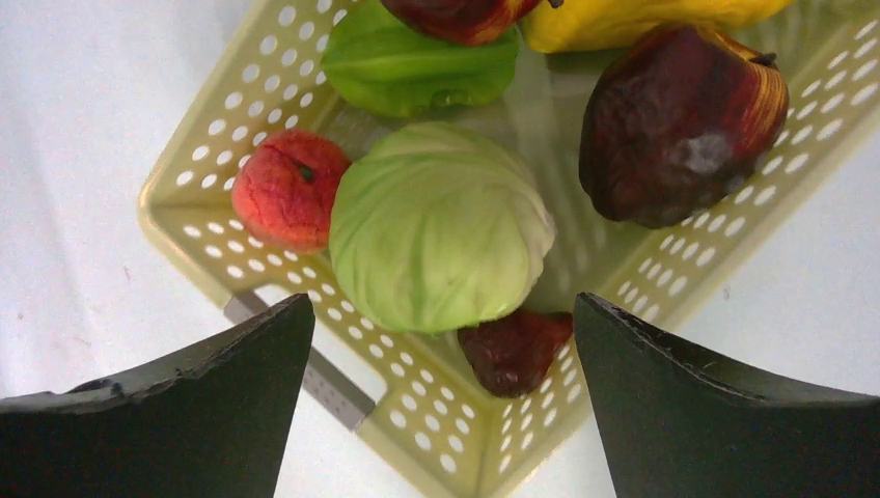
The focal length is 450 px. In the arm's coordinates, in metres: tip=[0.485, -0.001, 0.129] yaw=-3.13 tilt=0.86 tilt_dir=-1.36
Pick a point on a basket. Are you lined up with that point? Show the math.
Basket: pixel (239, 104)
Where the gripper would land if lowered vertically: (455, 292)
Offset right in the image ≈ -0.105 m
Offset up in the image ≈ 0.082 m
Image right, in the arm's axes = (cos(yaw), sin(yaw)) = (cos(-3.13), sin(-3.13)) = (-1.000, -0.012)
Image up, in the arm's axes = (-sin(yaw), cos(yaw)) = (0.012, -1.000)
Move = offset right × image right + offset up × image up = -0.105 × (-1.000, -0.012) + 0.082 × (0.012, -1.000) = (0.106, -0.081) m
Target = tip + move = (0.485, -0.001) + (0.106, -0.081) = (0.591, -0.082) m
Distance to move = √(0.106² + (-0.081)²) = 0.133 m
Lined up (within 0.02 m)? 0.133 ≥ 0.02, so no
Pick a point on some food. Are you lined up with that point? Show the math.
Food: pixel (435, 223)
Where the gripper would land if lowered vertically: (455, 292)
Offset right in the image ≈ -0.007 m
Offset up in the image ≈ 0.026 m
Image right, in the arm's axes = (cos(yaw), sin(yaw)) = (cos(-3.13), sin(-3.13)) = (-1.000, -0.012)
Image up, in the arm's axes = (-sin(yaw), cos(yaw)) = (0.012, -1.000)
Move = offset right × image right + offset up × image up = -0.007 × (-1.000, -0.012) + 0.026 × (0.012, -1.000) = (0.007, -0.026) m
Target = tip + move = (0.485, -0.001) + (0.007, -0.026) = (0.492, -0.027) m
Distance to move = √(0.007² + (-0.026)²) = 0.027 m
Lined up (within 0.02 m)? 0.027 ≥ 0.02, so no
